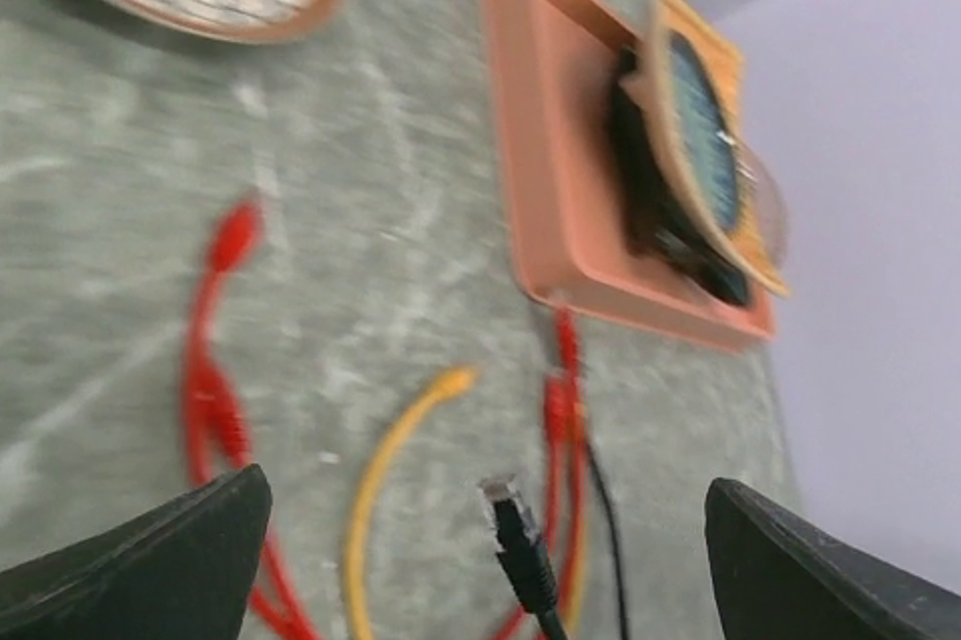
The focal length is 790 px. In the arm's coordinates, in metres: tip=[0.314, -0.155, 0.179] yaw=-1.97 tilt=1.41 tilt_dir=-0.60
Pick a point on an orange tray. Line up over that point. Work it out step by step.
Orange tray: pixel (548, 217)
Where the gripper would land: (82, 587)
Error right in the picture: about 0.194 m
Error up in the picture: about 0.242 m
Picture right, in the arm's axes = (cos(yaw), sin(yaw)) = (cos(-1.97), sin(-1.97)) = (-0.389, -0.921)
Picture up, in the arm's axes = (-sin(yaw), cos(yaw)) = (0.921, -0.389)
Move = error right * picture right + error up * picture up = 0.194 * (-0.389, -0.921) + 0.242 * (0.921, -0.389) = (0.147, -0.273) m
New position = tip + move = (0.314, -0.155) + (0.147, -0.273) = (0.461, -0.428) m
Distance to move = sqrt(0.147^2 + (-0.273)^2) = 0.310 m
Lined up already (within 0.02 m)? 0.310 >= 0.02, so no
